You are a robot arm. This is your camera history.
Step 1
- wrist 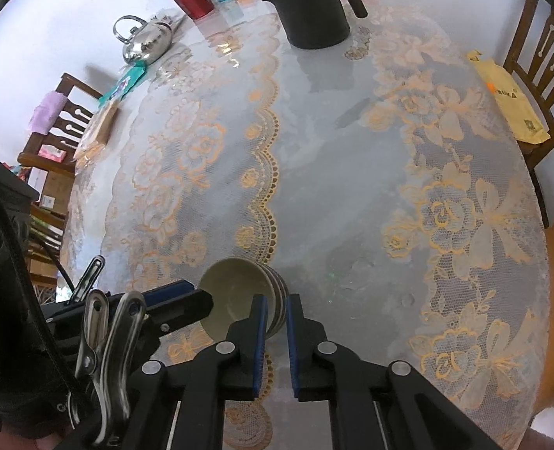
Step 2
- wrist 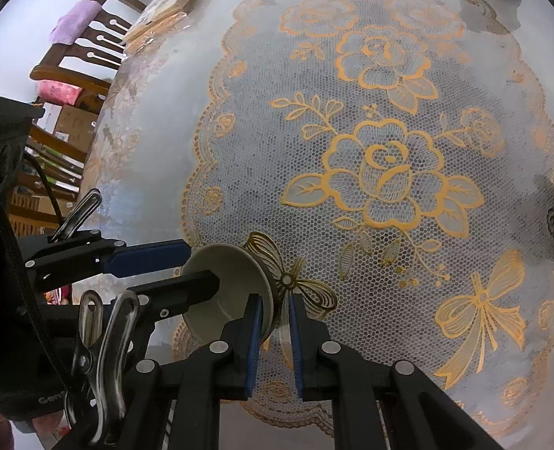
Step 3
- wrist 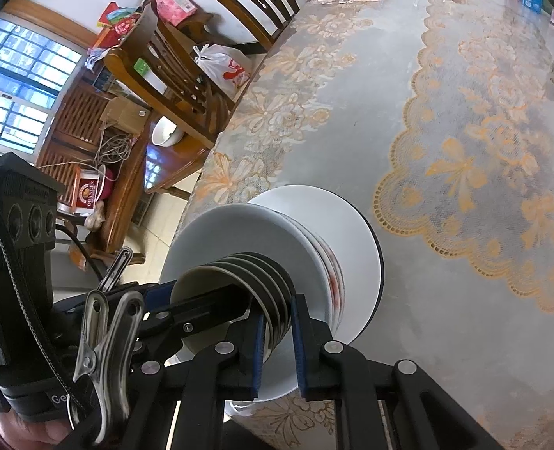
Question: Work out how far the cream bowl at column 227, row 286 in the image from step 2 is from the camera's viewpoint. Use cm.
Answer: Approx. 13.4 cm

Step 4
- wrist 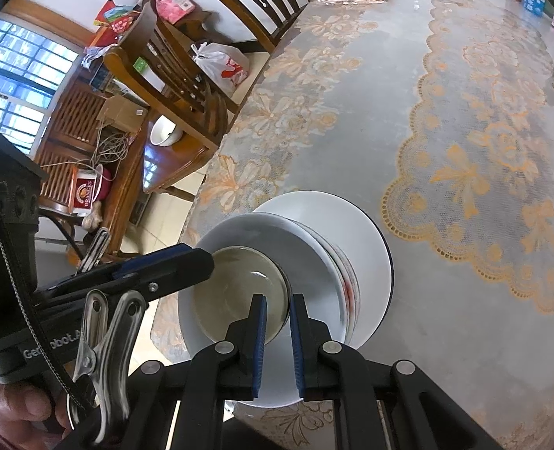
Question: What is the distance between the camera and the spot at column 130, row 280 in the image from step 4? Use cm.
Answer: Approx. 9.4 cm

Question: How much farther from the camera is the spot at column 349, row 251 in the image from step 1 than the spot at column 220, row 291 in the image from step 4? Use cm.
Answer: 4.3 cm

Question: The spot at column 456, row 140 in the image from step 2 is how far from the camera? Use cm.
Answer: Approx. 10.9 cm

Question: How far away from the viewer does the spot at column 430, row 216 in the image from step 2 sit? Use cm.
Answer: Approx. 11.2 cm

